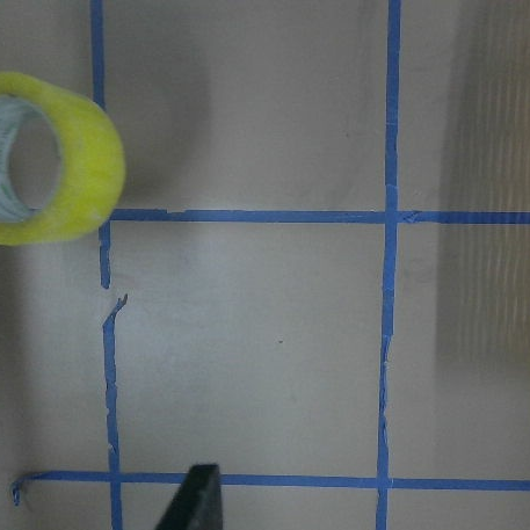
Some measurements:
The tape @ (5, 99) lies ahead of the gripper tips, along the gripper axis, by 20.9 cm.
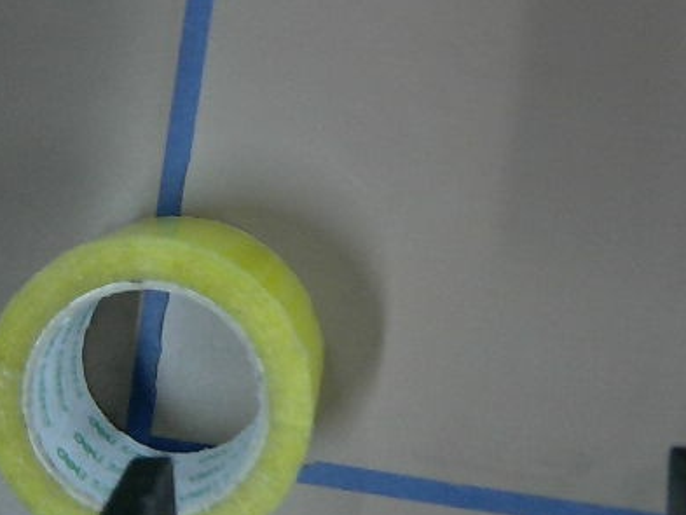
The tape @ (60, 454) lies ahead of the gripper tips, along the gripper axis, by 11.2 cm.
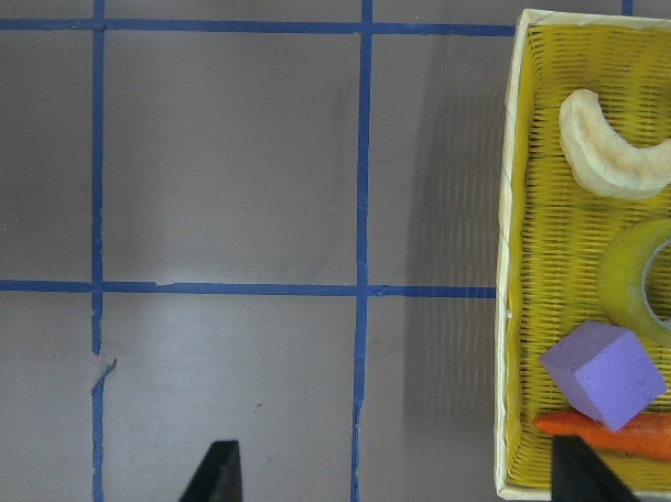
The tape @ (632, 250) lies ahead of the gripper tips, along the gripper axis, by 26.8 cm.
